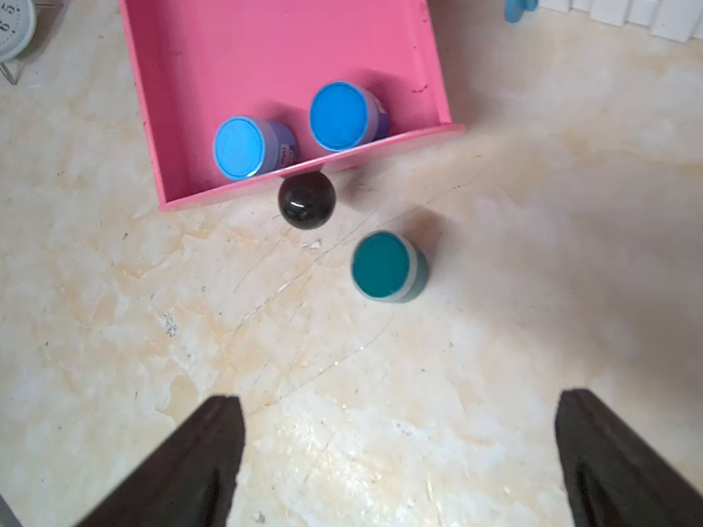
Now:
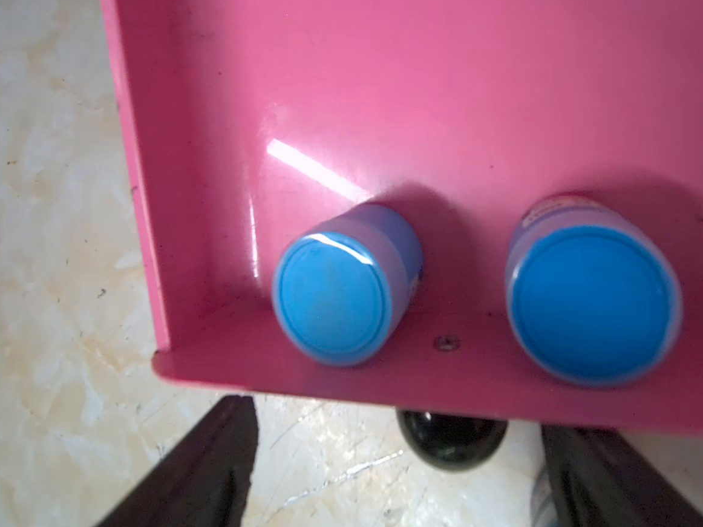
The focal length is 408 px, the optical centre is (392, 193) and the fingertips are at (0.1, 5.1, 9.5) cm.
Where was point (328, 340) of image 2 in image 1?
[238, 165]
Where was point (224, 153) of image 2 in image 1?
[191, 111]
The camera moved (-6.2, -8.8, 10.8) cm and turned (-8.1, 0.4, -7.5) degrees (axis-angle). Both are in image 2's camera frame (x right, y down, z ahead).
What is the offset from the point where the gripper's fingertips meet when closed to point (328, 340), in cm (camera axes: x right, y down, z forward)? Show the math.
Match in image 1: (238, 165)
Lens distortion: small
With the camera's turn undone = (238, 165) rotated by (8.1, -0.4, 7.5) degrees = (240, 85)
Disparity in y = 85 − 340 = -255 px
Pixels from centre = 85 − 193 = -108 px
Depth = (focal length × move down − pixels from centre × move ahead) ÷ disparity = (408 × (-8.8) − (-108) × 10.8) ÷ (-255) = (-3590.4 − (-1166.4)) ÷ (-255) = -2424 ÷ (-255) = 9.5 cm
Right of the camera ≈ -1.5 cm
Down from the camera ≈ 3.2 cm
From the fingertips = (right, down, depth) − fingertips = (-1.5, 3.2, 9.5) − (0.1, 5.1, 9.5) = (-1.6, -1.9, 0.0) cm
If I closed now, would that point be between the fingertips? maybe
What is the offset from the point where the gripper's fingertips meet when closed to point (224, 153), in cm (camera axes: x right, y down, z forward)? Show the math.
Match in image 1: (191, 111)
Lens distortion: small
With the camera's turn undone = (191, 111) rotated by (8.1, -0.4, 7.5) degrees = (195, 21)
Disparity in y = 21 − 153 = -132 px
Pixels from centre = 21 − 193 = -172 px
Depth = (focal length × move down − pixels from centre × move ahead) ÷ disparity = (408 × (-8.8) − (-172) × 10.8) ÷ (-132) = (-3590.4 − (-1857.6)) ÷ (-132) = -1732.8 ÷ (-132) = 13.1 cm
Right of the camera = (x − centre x) × depth ÷ focal length = (224 − 392) × 13.1 ÷ 408 = -5.4 cm
Down from the camera = (y − centre y) × depth ÷ focal length = (153 − 193) × 13.1 ÷ 408 = -1.3 cm
From the fingertips = (right, down, depth) − fingertips = (-5.4, -1.3, 13.1) − (0.1, 5.1, 9.5) = (-5.5, -6.4, 3.6) cm
If I closed now, would that point be between the fingertips? no
